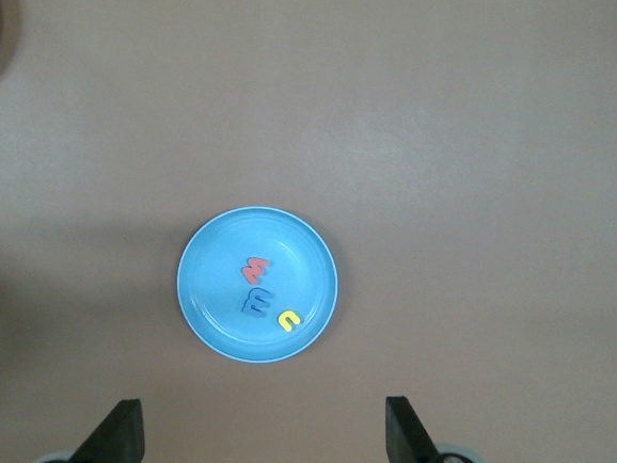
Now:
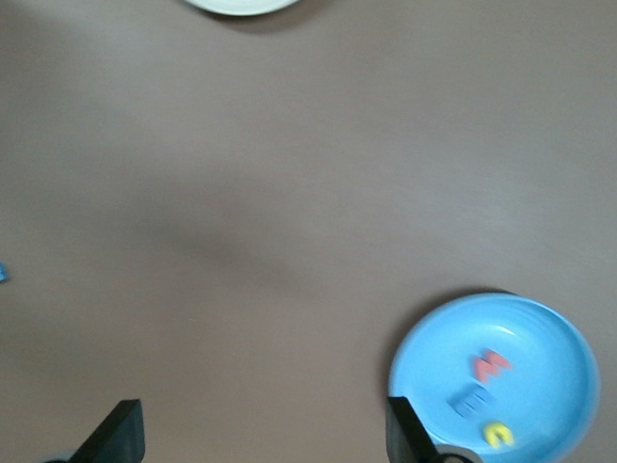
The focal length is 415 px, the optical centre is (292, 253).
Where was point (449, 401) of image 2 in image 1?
[240, 308]
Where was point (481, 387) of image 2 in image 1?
[258, 288]
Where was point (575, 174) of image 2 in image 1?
[253, 100]
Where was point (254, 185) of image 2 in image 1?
[26, 202]
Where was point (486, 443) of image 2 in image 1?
[282, 329]
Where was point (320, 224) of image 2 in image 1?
[87, 213]
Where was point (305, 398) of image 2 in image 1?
[138, 351]
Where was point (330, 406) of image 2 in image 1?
[159, 350]
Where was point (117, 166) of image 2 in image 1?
out of view
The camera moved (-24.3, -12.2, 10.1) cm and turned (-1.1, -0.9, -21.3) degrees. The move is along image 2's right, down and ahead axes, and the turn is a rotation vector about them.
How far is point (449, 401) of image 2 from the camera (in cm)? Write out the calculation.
Same point in image 1: (240, 308)
Lens distortion: small
Corrected for the turn = (240, 308) rotated by (1.1, 0.9, 21.3) degrees = (232, 279)
Parallax in x = 232 - 449 = -217 px
Pixels from centre = 232 - 292 = -60 px
Depth = (focal length * move right - pixels from centre * move ahead) / parallax = (415 * (-24.3) - (-60) * 10.1) / (-217) = (-10084.5 - (-606)) / (-217) = -9478.5 / (-217) = 43.7 cm
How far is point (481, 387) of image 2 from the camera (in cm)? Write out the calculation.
Same point in image 1: (258, 288)
Lens distortion: small
Corrected for the turn = (258, 288) rotated by (1.1, 0.9, 21.3) degrees = (256, 267)
Parallax in x = 256 - 481 = -225 px
Pixels from centre = 256 - 292 = -36 px
Depth = (focal length * move right - pixels from centre * move ahead) / parallax = (415 * (-24.3) - (-36) * 10.1) / (-225) = (-10084.5 - (-363.6)) / (-225) = -9720.9 / (-225) = 43.2 cm
